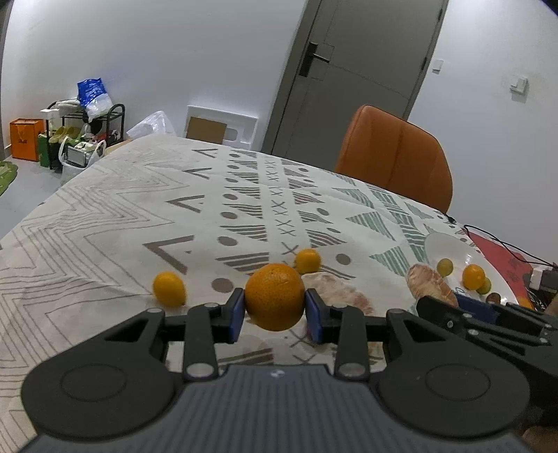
- the surface at (245,91) z-depth (cm): 143
- deeper object, the surface at (364,24) vs the pale tablecloth near (122,216): surface at (364,24)
- the cluttered rack depth (cm): 128
- pixel of the yellow-orange fruit: (169,288)
- orange pixel: (274,296)
